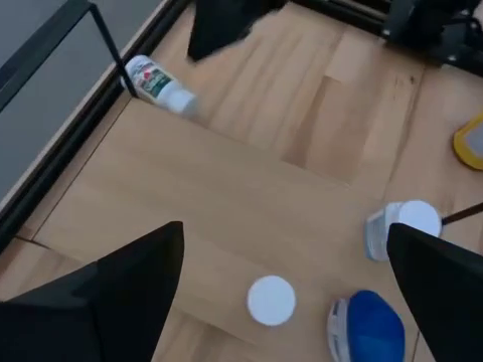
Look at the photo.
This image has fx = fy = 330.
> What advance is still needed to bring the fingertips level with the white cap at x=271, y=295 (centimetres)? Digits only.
11.7
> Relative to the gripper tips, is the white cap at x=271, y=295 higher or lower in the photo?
lower
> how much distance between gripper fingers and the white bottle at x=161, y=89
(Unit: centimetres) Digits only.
35.6
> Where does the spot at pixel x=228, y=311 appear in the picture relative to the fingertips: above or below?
below
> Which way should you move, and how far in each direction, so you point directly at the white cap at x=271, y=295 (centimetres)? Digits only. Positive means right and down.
[-0.4, 11.6]
